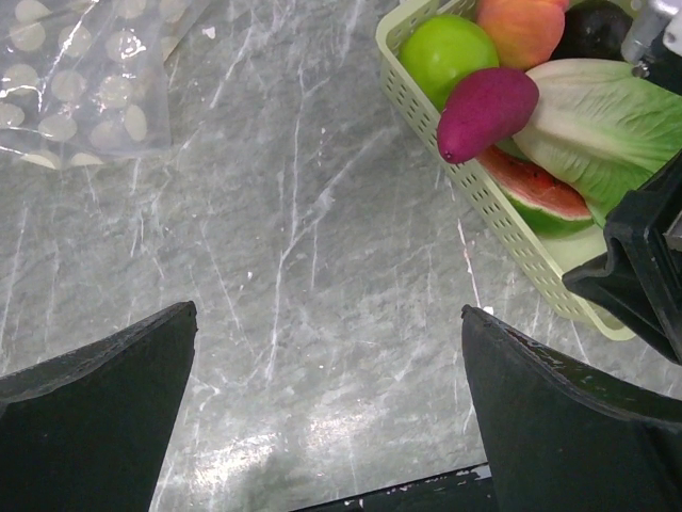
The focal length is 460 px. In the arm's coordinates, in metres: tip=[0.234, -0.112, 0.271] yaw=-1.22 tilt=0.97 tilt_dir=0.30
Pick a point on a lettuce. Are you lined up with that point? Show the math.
Lettuce: at (609, 127)
Where the gripper would land if lowered vertically: (321, 300)
Offset right in the image ≈ 0.205 m
Offset up in the image ≈ 0.127 m
Image right, in the arm's axes = (cos(yaw), sin(yaw)) = (cos(-1.22), sin(-1.22)) = (0.344, -0.939)
Image up, in the arm's axes = (-sin(yaw), cos(yaw)) = (0.939, 0.344)
Move = offset right × image right + offset up × image up = 0.205 × (0.344, -0.939) + 0.127 × (0.939, 0.344) = (0.190, -0.149) m
Target = tip + move = (0.234, -0.112) + (0.190, -0.149) = (0.424, -0.261) m
Length of the move = √(0.190² + (-0.149)²) = 0.241 m
Lined up (within 0.02 m)? 0.241 ≥ 0.02, so no
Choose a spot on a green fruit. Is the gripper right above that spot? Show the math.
Green fruit: at (449, 48)
Where the gripper would land if lowered vertically: (321, 300)
Offset right in the image ≈ 0.092 m
Offset up in the image ≈ 0.188 m
Image right, in the arm's axes = (cos(yaw), sin(yaw)) = (cos(-1.22), sin(-1.22)) = (0.344, -0.939)
Image up, in the arm's axes = (-sin(yaw), cos(yaw)) = (0.939, 0.344)
Move = offset right × image right + offset up × image up = 0.092 × (0.344, -0.939) + 0.188 × (0.939, 0.344) = (0.208, -0.022) m
Target = tip + move = (0.234, -0.112) + (0.208, -0.022) = (0.442, -0.134) m
Length of the move = √(0.208² + (-0.022)²) = 0.209 m
Lined up (within 0.02 m)? 0.209 ≥ 0.02, so no
